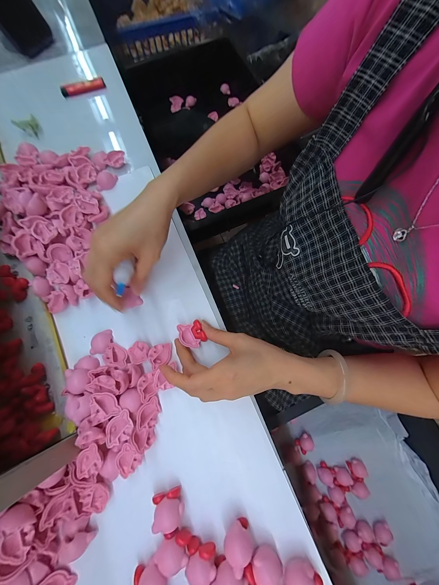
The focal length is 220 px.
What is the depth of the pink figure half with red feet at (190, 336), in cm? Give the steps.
Opposite edges: (179, 339), (204, 332)
Actual span ≈ 3.5 cm
Span in the image = √((204 - 179)² + (339 - 332)²) = 26 px
Depth = focal length · actual span / span in the image = 220 · 3.5 / 26 = 29.6 cm
